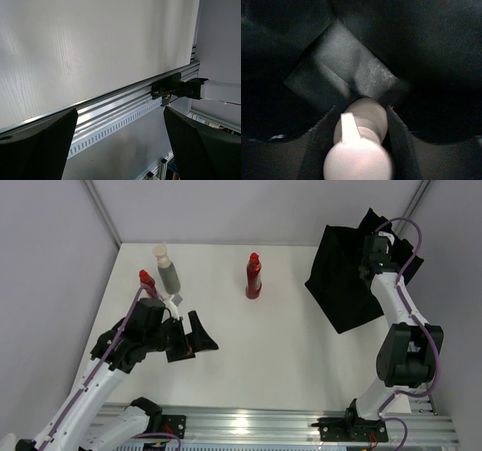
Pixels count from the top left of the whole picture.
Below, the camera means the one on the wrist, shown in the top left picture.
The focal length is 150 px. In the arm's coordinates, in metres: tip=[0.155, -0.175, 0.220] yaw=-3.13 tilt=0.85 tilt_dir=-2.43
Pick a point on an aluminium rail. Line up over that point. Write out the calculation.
Aluminium rail: pixel (113, 108)
Spot straight below the gripper: (52, 71)
Offset right in the image ≈ 0.155 m
Offset up in the image ≈ -0.144 m
Image right, in the arm's axes = (cos(yaw), sin(yaw)) = (cos(-3.13), sin(-3.13)) = (-1.000, -0.012)
Image up, in the arm's axes = (-sin(yaw), cos(yaw)) = (0.012, -1.000)
Move = offset right * image right + offset up * image up = 0.155 * (-1.000, -0.012) + (-0.144) * (0.012, -1.000) = (-0.157, 0.142) m
New position = tip + move = (0.155, -0.175) + (-0.157, 0.142) = (-0.002, -0.033) m
Distance to move = sqrt((-0.157)^2 + 0.142^2) = 0.212 m
Lined up before the move (within 0.02 m)? 0.212 >= 0.02, so no
